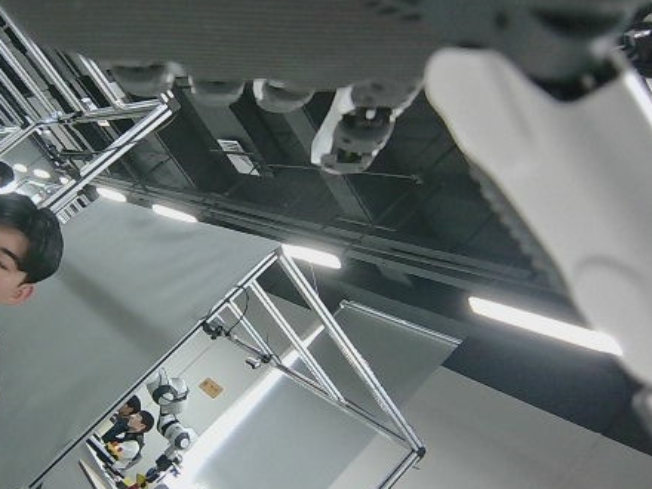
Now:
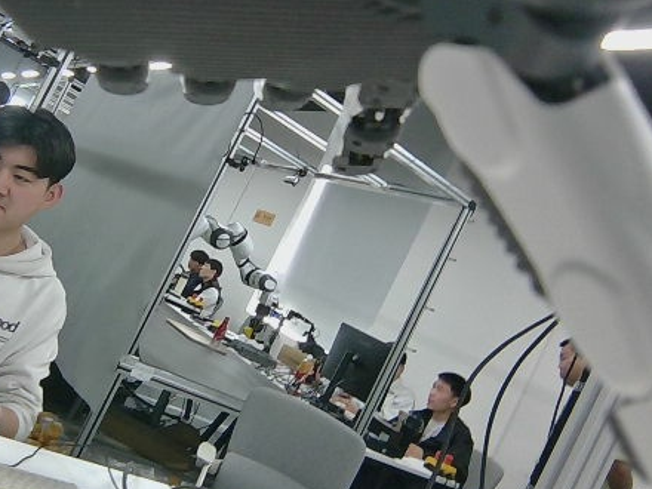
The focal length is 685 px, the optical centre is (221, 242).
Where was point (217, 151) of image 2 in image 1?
[196, 312]
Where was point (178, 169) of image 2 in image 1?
[151, 315]
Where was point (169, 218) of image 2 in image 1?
[125, 359]
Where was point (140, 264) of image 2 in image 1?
[78, 395]
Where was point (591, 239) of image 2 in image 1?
moved
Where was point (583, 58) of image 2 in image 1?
on the gripper
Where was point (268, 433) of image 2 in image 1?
out of view
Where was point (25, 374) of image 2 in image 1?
out of view
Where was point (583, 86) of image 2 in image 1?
on the gripper
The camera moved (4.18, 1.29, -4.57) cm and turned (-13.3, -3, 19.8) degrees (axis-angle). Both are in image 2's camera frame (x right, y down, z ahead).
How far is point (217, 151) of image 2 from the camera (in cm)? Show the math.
Same point in image 1: (196, 312)
Lens distortion: small
Without the rotation = (196, 312) rotated by (13.3, 3, -19.8) degrees = (229, 154)
Shift in x = 229 - 217 = 12 px
Pixels from centre = 229 - 221 = 8 px
Depth = (focal length × move right - pixels from centre × move ahead) / shift = (685 × 4.18 - 8 × (-4.57)) / 12 = (2863.3 - (-36.56)) / 12 = 2899.86 / 12 = 241.7 cm
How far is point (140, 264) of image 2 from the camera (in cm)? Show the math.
Same point in image 1: (78, 395)
Lens distortion: small
Without the rotation = (78, 395) rotated by (13.3, 3, -19.8) degrees = (149, 268)
Shift in x = 149 - 140 = 9 px, too small to triangulate
Depth by eye ≈ 255.1 cm
